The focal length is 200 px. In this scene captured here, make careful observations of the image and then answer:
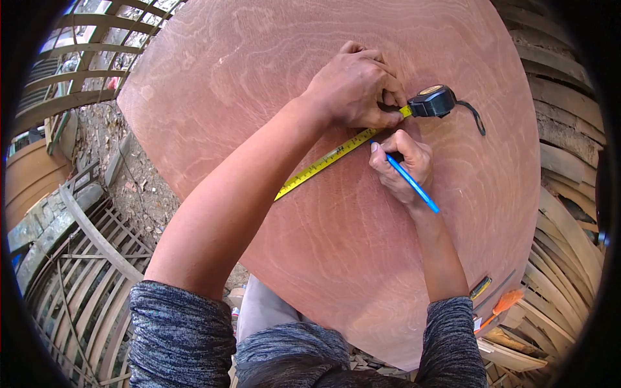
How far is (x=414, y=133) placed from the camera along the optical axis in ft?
0.871

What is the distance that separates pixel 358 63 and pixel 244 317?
64.3 centimetres

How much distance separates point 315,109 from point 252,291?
0.561 m

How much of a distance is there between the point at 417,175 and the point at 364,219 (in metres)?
0.137

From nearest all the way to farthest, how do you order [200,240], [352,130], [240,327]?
[200,240]
[352,130]
[240,327]

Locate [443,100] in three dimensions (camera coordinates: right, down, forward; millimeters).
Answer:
(170, -122, 186)

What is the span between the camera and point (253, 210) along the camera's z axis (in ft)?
0.547

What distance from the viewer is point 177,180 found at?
31.4 centimetres

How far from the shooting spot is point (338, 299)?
0.439 metres

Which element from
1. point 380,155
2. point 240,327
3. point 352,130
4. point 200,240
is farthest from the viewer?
point 240,327

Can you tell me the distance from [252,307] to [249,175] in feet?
1.622

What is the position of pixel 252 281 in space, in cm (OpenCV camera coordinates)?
(-18.4, 28.0, 59.7)

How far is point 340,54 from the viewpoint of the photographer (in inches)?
8.11

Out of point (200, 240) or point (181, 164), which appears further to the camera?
point (181, 164)

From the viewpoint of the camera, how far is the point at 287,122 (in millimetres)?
194

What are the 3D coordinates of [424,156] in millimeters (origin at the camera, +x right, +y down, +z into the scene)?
(140, -48, 208)

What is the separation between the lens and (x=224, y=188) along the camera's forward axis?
15.0 cm

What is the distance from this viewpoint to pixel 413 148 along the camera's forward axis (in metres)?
0.209

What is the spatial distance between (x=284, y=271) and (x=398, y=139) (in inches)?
13.19

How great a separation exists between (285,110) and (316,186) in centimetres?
13.6

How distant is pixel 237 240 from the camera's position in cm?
16.4

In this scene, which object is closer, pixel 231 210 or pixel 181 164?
pixel 231 210
